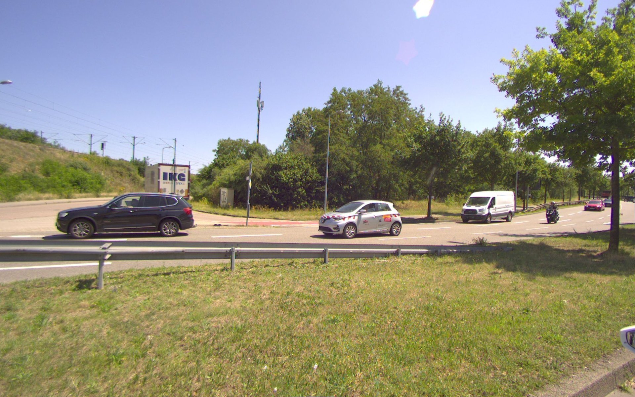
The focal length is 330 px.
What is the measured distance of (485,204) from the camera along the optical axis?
25.1m

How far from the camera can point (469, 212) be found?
2536 centimetres

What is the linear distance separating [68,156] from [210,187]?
23.4 m

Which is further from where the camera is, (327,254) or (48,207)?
(48,207)

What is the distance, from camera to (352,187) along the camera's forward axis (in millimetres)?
34893

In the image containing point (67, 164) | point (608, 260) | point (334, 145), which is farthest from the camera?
point (67, 164)

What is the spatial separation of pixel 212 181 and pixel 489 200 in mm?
30219

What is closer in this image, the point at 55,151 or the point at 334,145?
the point at 334,145

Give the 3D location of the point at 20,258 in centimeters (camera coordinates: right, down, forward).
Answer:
(-447, 82, 486)

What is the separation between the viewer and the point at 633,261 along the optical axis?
24.9 ft

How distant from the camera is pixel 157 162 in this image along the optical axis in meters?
27.6

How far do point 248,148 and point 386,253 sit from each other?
38.1m

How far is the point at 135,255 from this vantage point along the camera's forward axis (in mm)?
5492

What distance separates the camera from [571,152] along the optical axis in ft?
36.7

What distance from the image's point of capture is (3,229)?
42.7ft

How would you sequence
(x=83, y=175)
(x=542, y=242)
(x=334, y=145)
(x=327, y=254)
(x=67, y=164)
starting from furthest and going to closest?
(x=67, y=164) > (x=83, y=175) > (x=334, y=145) > (x=542, y=242) > (x=327, y=254)

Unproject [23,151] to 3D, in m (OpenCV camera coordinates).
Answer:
(-35.89, -5.81, 39.51)

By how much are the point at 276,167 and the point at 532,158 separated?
31.3m

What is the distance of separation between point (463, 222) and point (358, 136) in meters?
19.1

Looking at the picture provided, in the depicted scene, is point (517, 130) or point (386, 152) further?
point (386, 152)

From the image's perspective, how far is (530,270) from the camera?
21.6 ft

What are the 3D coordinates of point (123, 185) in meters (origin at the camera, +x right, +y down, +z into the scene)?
(-31.11, -2.32, 51.66)

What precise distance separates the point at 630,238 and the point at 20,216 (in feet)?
95.3
